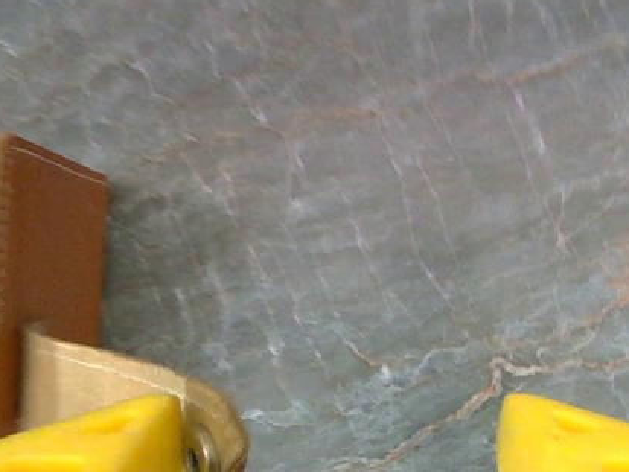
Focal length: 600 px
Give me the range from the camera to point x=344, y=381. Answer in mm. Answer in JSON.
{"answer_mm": 187}
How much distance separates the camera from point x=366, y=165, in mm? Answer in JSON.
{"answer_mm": 190}
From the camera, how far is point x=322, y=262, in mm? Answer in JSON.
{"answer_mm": 190}
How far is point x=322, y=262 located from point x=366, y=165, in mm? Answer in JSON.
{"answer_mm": 34}
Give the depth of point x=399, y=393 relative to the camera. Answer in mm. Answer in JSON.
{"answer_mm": 184}
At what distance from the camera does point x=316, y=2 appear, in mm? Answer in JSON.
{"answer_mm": 196}
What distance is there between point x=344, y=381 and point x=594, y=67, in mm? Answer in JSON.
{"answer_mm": 125}
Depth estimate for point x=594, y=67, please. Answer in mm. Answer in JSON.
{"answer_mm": 179}
